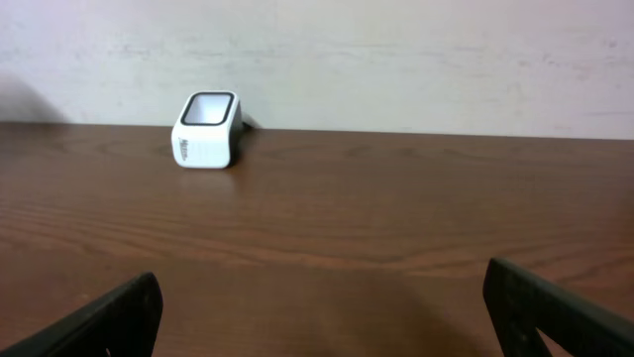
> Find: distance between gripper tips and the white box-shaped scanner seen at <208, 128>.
16.5 inches
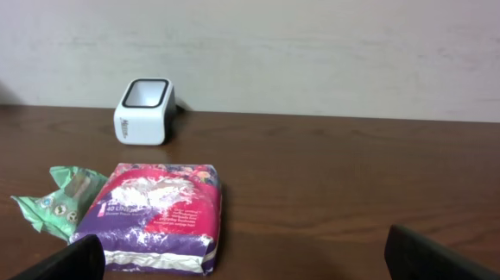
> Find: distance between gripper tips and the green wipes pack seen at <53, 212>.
10.8 inches
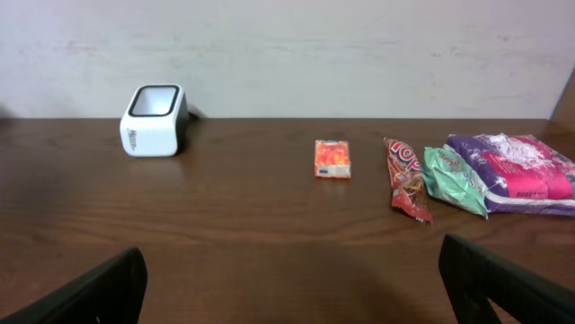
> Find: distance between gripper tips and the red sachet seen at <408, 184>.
12.5 inches
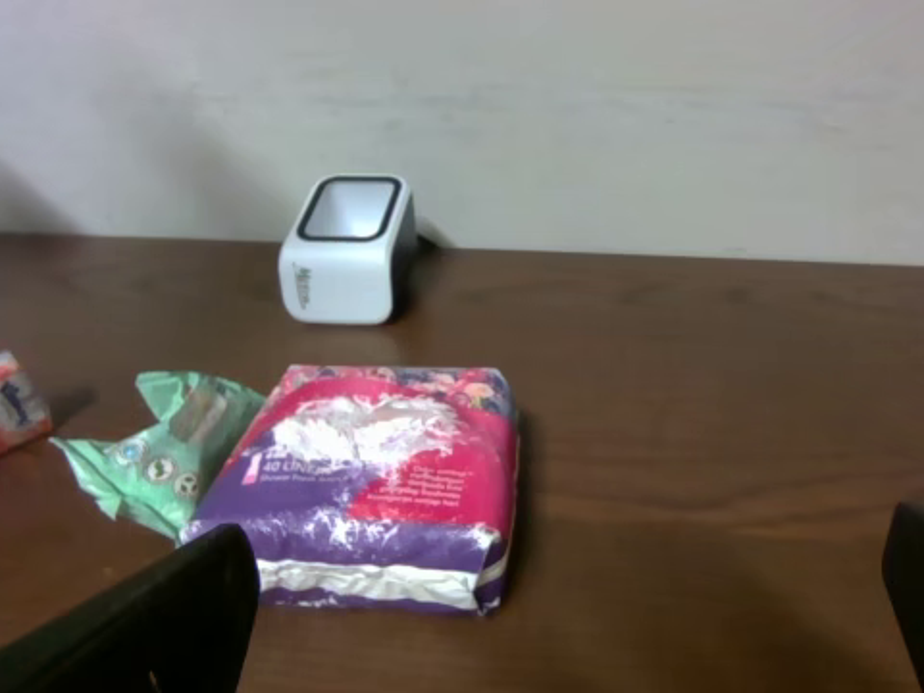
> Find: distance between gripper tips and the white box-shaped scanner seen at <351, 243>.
16.6 inches
